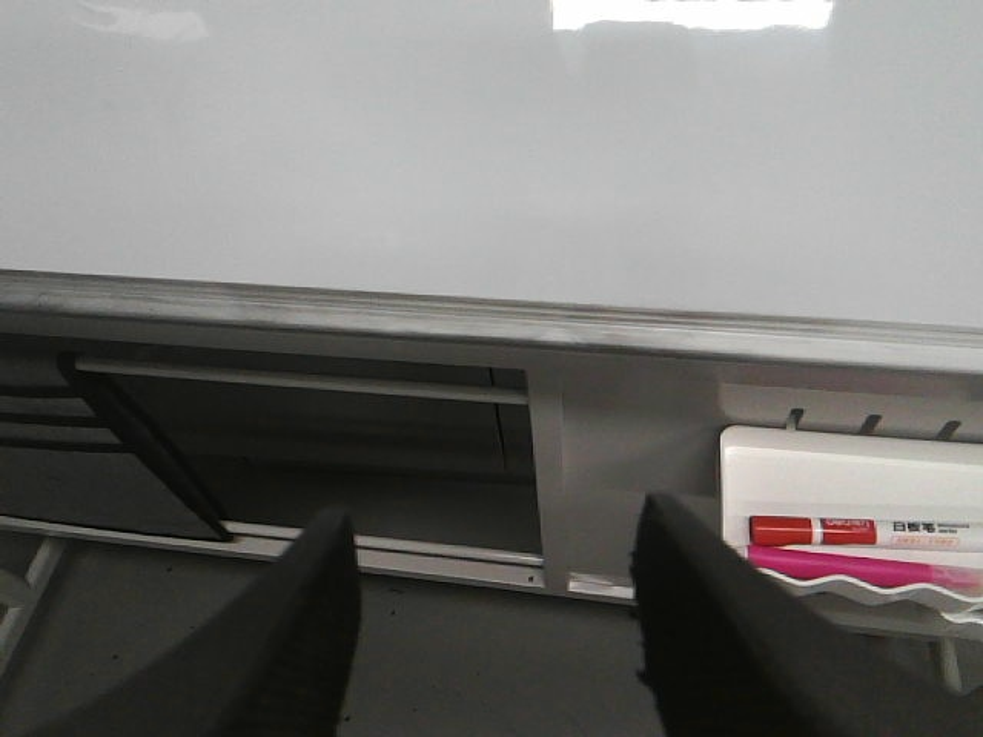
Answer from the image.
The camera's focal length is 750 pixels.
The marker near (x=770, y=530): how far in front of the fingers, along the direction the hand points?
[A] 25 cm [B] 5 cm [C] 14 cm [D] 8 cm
[A] 25 cm
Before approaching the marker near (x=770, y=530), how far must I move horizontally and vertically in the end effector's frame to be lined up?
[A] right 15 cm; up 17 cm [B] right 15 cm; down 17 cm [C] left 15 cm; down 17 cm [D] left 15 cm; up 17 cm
[B] right 15 cm; down 17 cm
